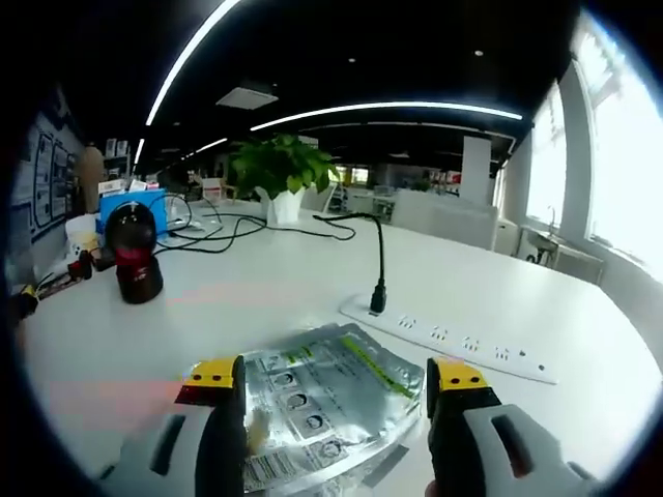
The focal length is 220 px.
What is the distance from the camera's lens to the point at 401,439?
0.347ft

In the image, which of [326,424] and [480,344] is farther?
[480,344]

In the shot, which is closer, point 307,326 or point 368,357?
point 368,357

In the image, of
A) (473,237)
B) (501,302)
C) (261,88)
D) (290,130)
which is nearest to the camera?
(501,302)

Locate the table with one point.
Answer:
[580,342]

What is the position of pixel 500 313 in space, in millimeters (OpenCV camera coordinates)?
(240, 90, 268)

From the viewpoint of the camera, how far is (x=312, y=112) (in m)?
3.815

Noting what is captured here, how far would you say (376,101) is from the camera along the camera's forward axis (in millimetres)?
3210

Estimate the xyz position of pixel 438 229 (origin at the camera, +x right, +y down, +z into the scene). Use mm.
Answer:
(363, -101, 799)

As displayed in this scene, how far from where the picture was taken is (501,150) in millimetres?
3949

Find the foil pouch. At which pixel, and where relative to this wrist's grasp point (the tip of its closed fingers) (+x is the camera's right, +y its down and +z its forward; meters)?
(321, 399), offset (-0.028, 0.045, 0.000)

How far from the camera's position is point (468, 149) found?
3965 mm

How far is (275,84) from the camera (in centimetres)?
271.2

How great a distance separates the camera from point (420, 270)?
0.415 meters

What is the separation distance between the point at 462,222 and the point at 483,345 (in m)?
0.661

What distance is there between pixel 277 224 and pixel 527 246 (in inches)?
87.35

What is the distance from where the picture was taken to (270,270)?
0.360 m

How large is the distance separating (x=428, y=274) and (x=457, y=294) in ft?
0.263

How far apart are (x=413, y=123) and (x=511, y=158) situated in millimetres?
2615
